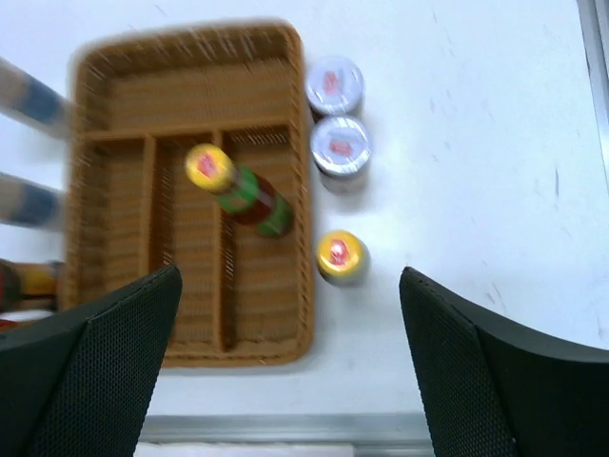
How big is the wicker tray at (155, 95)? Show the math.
Real size: about 39.3 cm
Edges: (177, 31), (189, 366)
Size in the image = sqrt((189 - 177)^2 + (366 - 31)^2) = 335 px
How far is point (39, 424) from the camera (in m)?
0.07
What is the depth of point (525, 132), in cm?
44.4
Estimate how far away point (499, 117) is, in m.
0.45
